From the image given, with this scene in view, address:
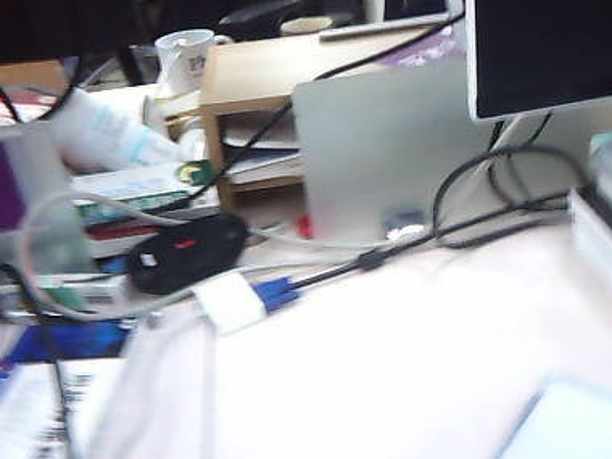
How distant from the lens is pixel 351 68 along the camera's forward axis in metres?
0.683

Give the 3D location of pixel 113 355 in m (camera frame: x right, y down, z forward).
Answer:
(-0.138, 0.091, 0.541)

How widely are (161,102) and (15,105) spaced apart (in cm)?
17.1

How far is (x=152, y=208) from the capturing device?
26.06 inches

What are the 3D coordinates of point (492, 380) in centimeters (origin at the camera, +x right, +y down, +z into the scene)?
(12.7, 10.4, 49.2)

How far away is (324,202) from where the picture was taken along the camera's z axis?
2.147 feet

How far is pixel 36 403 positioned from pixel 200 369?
110mm

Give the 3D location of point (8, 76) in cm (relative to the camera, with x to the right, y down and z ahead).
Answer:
(-29.6, -15.4, 76.1)

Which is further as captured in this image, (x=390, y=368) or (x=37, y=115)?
(x=37, y=115)

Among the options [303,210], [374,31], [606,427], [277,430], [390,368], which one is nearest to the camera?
[606,427]

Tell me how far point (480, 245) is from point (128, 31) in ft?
1.214

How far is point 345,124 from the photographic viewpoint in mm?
619

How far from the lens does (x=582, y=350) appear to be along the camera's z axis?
0.504 meters

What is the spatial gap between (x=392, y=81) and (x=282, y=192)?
192 millimetres

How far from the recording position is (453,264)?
2.033 feet

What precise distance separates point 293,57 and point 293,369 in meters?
0.358

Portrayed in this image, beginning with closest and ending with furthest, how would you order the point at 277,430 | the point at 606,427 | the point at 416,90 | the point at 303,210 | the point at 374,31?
1. the point at 606,427
2. the point at 277,430
3. the point at 416,90
4. the point at 303,210
5. the point at 374,31

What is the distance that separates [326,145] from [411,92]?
0.280 feet

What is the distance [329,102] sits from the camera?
0.608 m

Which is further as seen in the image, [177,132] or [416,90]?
[177,132]

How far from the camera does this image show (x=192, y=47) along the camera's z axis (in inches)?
36.88

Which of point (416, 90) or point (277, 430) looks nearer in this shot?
point (277, 430)

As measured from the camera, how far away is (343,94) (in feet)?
1.985
